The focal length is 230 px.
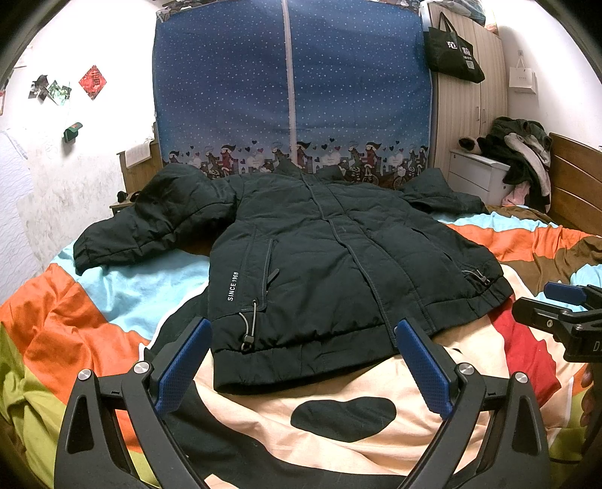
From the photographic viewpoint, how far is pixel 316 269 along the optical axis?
0.31 meters

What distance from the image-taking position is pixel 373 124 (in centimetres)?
100.1

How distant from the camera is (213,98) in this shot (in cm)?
90.9

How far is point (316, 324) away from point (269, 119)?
1048 mm

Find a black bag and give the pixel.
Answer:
(453, 49)

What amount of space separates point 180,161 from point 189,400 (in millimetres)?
1279

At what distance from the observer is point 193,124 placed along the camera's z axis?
38.54 inches

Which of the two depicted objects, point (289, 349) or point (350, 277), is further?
point (350, 277)

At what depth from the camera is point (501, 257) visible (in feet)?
1.38

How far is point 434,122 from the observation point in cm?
103.6

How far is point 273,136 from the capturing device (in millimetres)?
1017

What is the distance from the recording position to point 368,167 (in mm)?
1112

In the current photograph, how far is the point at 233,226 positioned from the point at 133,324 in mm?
273

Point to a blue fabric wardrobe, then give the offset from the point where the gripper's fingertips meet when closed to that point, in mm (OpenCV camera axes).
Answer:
(290,85), offset (-59, -848, 768)

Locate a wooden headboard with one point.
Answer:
[576,180]

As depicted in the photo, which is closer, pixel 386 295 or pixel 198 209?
pixel 386 295

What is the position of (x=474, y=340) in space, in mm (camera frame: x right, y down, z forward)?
(224, 113, 224)

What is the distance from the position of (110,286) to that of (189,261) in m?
0.18

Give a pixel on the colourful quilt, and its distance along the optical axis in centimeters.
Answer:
[113, 286], 32.2 centimeters

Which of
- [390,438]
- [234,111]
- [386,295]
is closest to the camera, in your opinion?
[390,438]

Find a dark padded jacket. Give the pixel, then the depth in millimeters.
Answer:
(331, 255), 348 millimeters

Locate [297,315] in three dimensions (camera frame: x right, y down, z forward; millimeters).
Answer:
(-5, 68, 252)
